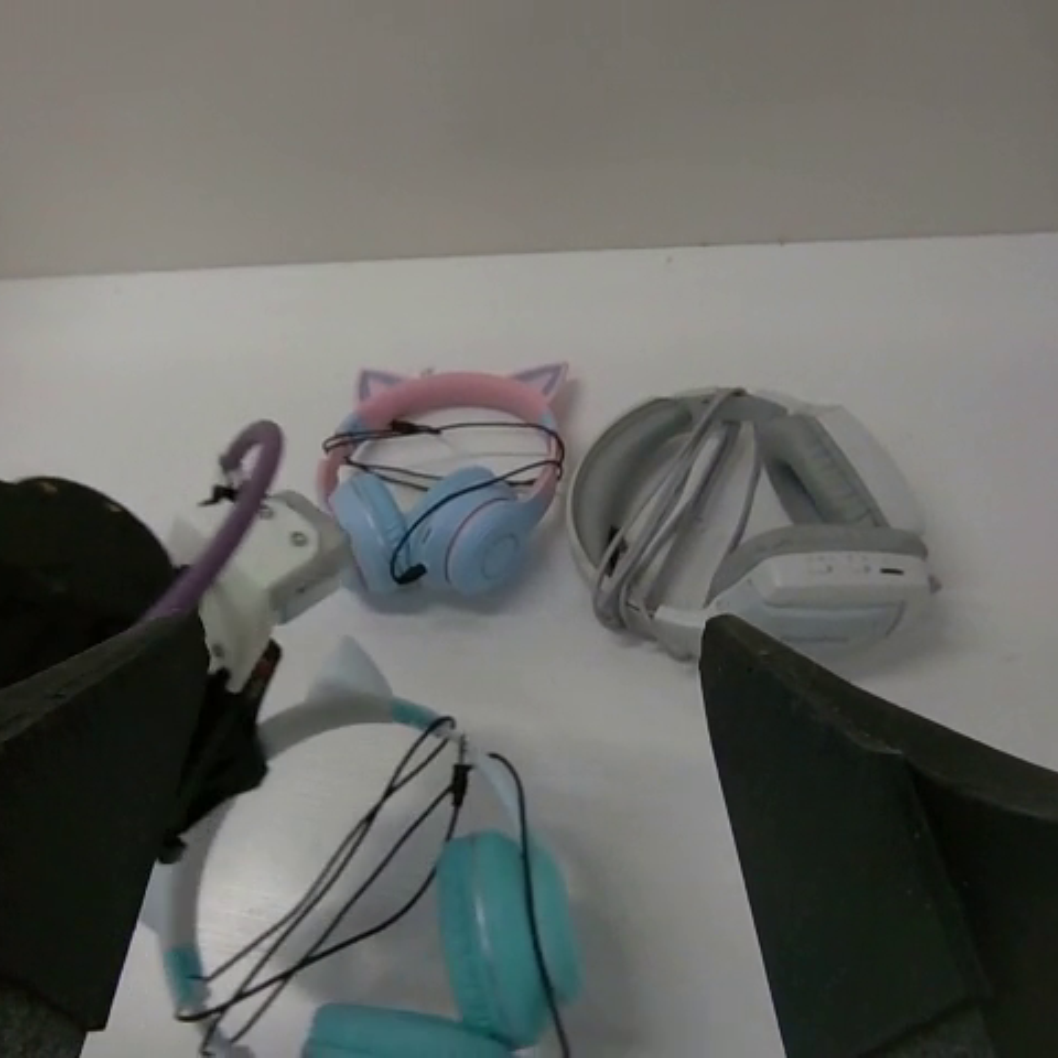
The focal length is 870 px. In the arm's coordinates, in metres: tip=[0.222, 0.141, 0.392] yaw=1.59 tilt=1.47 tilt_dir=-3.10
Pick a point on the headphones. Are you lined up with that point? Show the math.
Headphones: at (838, 578)
Spot straight below the gripper: (633, 954)
Error right in the picture ~ 0.130 m
Error up in the picture ~ 0.167 m
Picture right, in the arm's axes = (cos(yaw), sin(yaw)) = (cos(1.59), sin(1.59)) = (-0.019, 1.000)
Picture up, in the arm's axes = (-sin(yaw), cos(yaw)) = (-1.000, -0.019)
Move = error right * picture right + error up * picture up = 0.130 * (-0.019, 1.000) + 0.167 * (-1.000, -0.019) = (-0.169, 0.127) m
Goal = tip + move = (0.222, 0.141) + (-0.169, 0.127) = (0.053, 0.268) m
Length of the move = sqrt((-0.169)**2 + 0.127**2) = 0.211 m
Lined up (within 0.02 m)? 0.211 >= 0.02, so no
